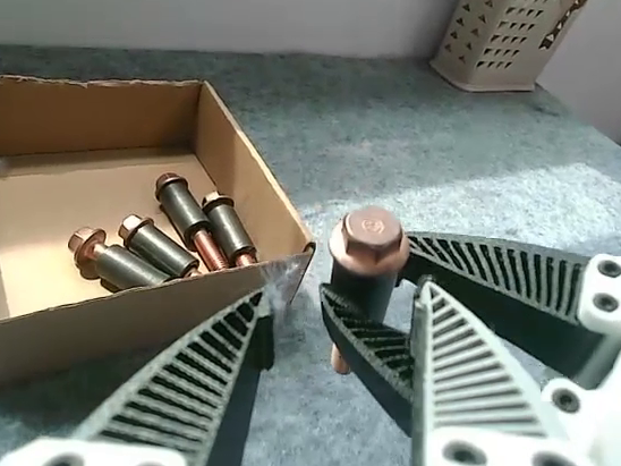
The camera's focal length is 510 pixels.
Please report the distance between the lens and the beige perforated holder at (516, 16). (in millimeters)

Approximately 525 mm.

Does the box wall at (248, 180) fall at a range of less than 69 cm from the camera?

Yes.

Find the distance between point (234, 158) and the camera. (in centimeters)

Approximately 30.0 cm.

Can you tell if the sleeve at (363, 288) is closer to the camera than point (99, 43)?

Yes.

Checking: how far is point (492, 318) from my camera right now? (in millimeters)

Approximately 136 mm.

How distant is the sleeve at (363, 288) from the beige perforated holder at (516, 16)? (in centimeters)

Approximately 50.0 cm.

